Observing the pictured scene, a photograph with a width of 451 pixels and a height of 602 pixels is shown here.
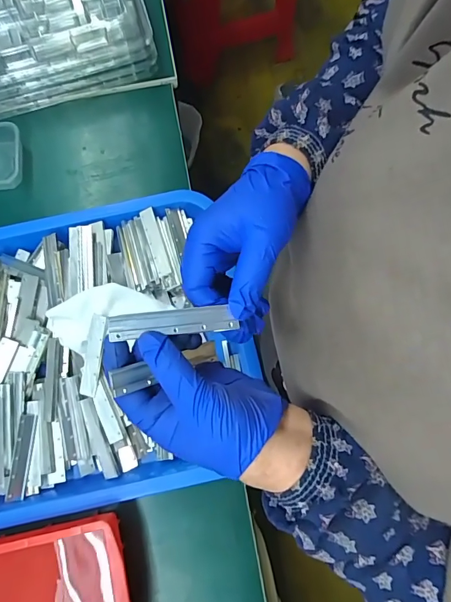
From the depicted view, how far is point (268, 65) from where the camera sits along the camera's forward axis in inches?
56.19

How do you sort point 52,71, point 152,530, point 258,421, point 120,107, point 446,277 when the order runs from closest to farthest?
point 446,277 → point 258,421 → point 152,530 → point 52,71 → point 120,107

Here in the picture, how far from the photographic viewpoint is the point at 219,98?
4.529 feet

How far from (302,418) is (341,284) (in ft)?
0.291

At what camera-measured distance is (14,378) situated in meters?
0.398

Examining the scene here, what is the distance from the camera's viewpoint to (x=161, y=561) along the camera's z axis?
0.404m

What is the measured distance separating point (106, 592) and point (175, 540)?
78 mm

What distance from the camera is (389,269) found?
0.759 ft

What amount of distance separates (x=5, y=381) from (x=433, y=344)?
1.238 feet

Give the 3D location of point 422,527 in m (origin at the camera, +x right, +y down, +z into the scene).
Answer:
(0.116, 0.136, 0.257)

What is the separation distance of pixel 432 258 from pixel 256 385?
0.127m

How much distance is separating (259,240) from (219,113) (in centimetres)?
129.3

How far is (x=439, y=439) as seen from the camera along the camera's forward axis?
20.4cm

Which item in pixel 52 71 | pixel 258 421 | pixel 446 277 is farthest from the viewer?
pixel 52 71

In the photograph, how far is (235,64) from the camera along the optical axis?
1334 mm

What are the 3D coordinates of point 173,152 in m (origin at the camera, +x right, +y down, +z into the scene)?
(-0.069, -0.186, 0.504)

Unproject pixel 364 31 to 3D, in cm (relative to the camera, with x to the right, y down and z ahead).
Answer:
(10.8, -21.4, 33.1)

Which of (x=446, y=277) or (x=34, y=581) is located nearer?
(x=446, y=277)

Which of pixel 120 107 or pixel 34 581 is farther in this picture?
pixel 120 107

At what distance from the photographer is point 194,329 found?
258 millimetres

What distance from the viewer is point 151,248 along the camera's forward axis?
17.11 inches

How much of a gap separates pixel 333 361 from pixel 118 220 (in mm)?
292

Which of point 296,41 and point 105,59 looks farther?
point 296,41
